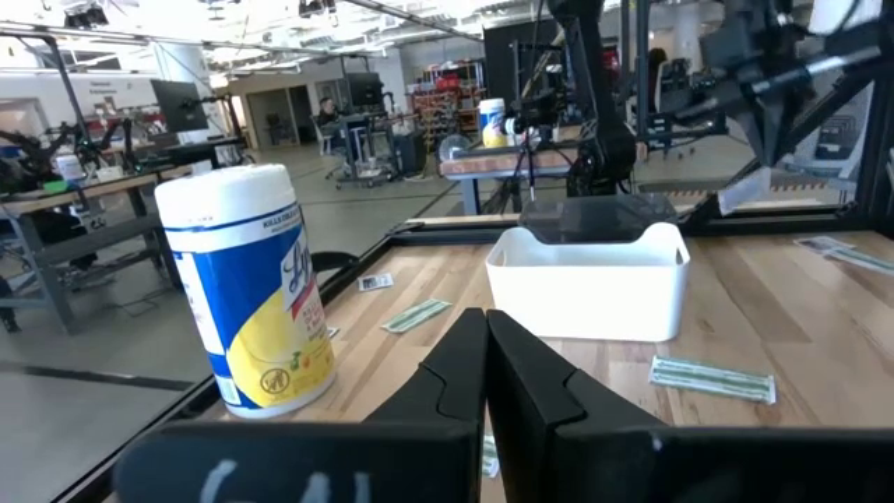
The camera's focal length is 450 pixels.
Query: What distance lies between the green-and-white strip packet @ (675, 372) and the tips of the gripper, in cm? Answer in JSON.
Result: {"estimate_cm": 33.8}
